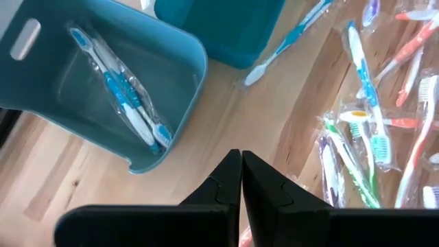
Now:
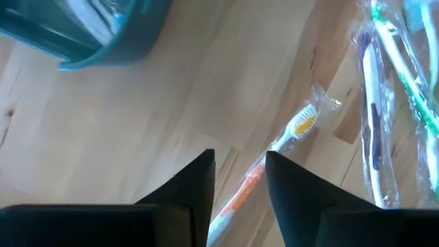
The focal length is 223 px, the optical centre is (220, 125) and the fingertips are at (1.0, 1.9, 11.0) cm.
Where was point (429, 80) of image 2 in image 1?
[368, 173]
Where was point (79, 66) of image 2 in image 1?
[142, 173]
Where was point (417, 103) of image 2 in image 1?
[360, 188]
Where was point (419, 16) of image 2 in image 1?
[357, 130]
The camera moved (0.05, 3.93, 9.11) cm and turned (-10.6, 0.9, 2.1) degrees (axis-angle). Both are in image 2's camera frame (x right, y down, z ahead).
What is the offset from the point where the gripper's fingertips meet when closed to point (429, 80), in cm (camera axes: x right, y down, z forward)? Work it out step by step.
Same point in image 1: (368, 173)
Lens distortion: small
With the camera's turn undone = (368, 173) rotated by (10.6, -0.9, -2.1) degrees = (361, 126)
Parallax in x = 361 - 429 = -68 px
Pixels from centre = 361 - 220 = 141 px
Depth = (focal length * move right - pixels from centre * move ahead) / parallax = (223 * 0.05 - 141 * 9.11) / (-68) = (11.15 - 1284.51) / (-68) = -1273.36 / (-68) = 18.7 cm
Right of the camera: about 17.7 cm
Down from the camera: about -3.8 cm
Offset = (right, down, depth) - fingertips = (17.7, -3.8, 18.7) - (1.0, 1.9, 11.0) = (16.7, -5.7, 7.7) cm
If I closed now, would that point be between the fingertips? no
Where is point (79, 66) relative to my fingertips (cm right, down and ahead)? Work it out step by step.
Same point in image 1: (142, 173)
Lens distortion: small
With the camera's turn undone = (142, 173) rotated by (10.6, -0.9, -2.1) degrees = (141, 134)
Parallax in y = 134 - 66 = 68 px
Pixels from centre = 134 - 125 = 9 px
Depth = (focal length * move down - pixels from centre * move ahead) / parallax = (223 * 3.93 - 9 * 9.11) / 68 = (876.39 - 81.99) / 68 = 794.4 / 68 = 11.7 cm
Right of the camera = (x - centre x) * depth / focal length = (79 - 220) * 11.7 / 223 = -7.4 cm
Down from the camera = (y - centre y) * depth / focal length = (66 - 125) * 11.7 / 223 = -3.1 cm
Offset = (right, down, depth) - fingertips = (-7.4, -3.1, 11.7) - (1.0, 1.9, 11.0) = (-8.4, -5.0, 0.7) cm
If I closed now, would that point be between the fingertips? no
